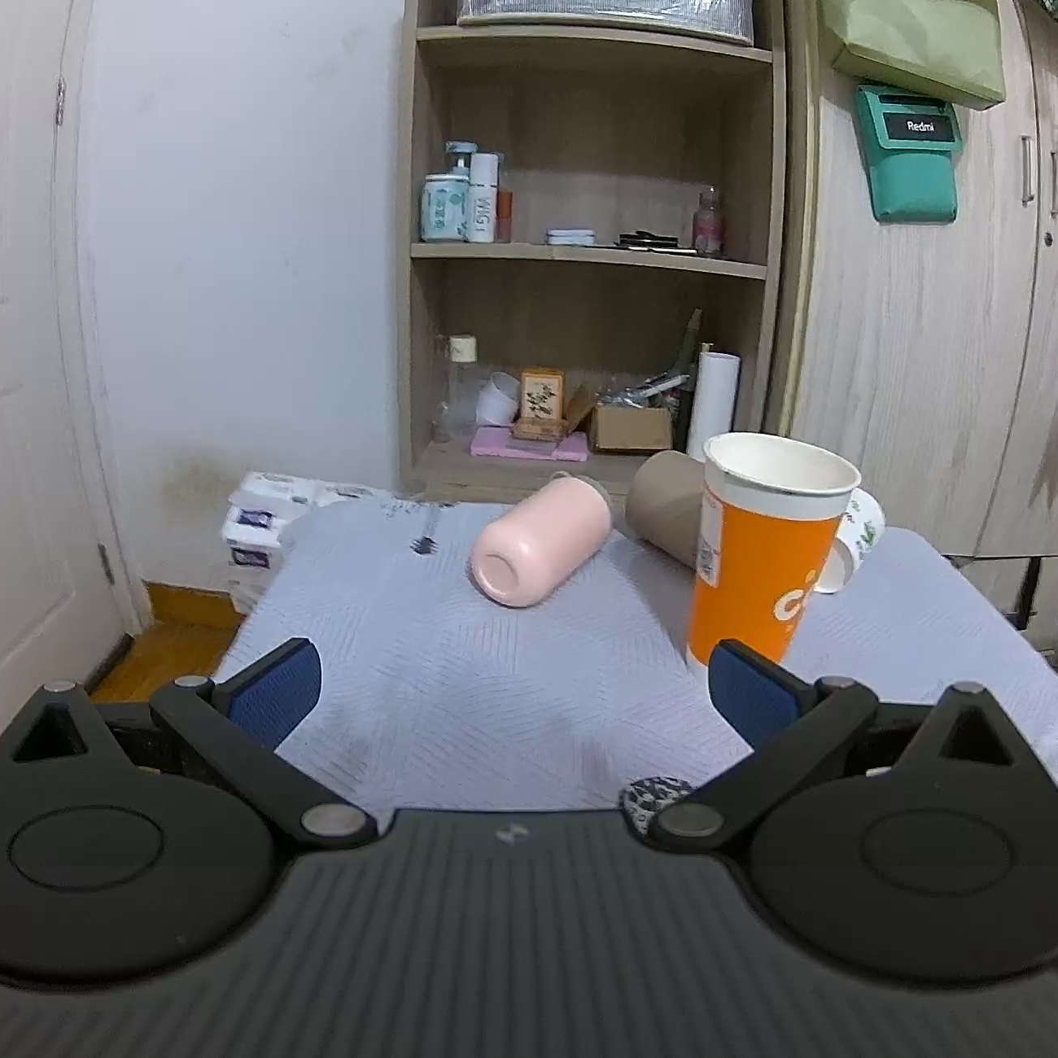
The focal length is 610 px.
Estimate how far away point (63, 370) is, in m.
1.047
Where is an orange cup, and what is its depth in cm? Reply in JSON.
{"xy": [774, 494], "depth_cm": 26.2}
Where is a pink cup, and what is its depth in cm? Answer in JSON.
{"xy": [548, 534], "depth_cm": 38.7}
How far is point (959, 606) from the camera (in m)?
0.393
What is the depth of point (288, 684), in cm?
11.9
